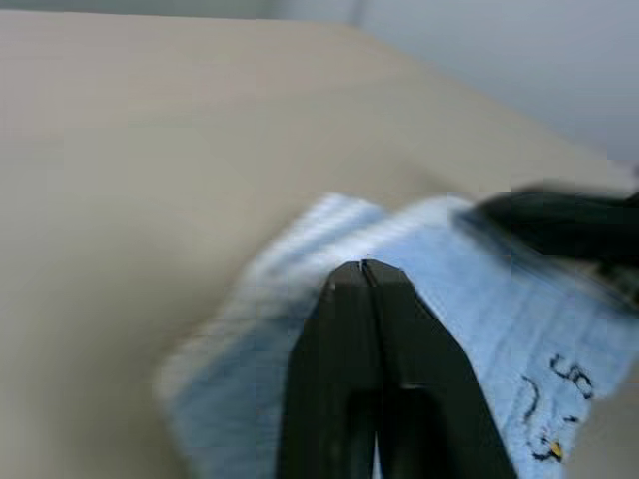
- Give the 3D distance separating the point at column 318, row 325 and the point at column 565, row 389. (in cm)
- 11.0 centimeters.
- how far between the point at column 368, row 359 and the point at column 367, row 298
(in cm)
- 1.5 centimeters.
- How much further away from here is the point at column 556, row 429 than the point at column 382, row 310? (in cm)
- 5.4 centimeters.
